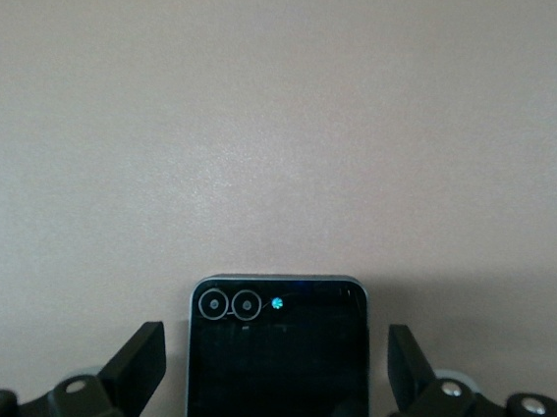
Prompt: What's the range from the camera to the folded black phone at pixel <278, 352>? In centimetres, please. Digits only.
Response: 15.7

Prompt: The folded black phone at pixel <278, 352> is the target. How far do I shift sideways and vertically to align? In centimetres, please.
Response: 0.0 left; 0.4 down

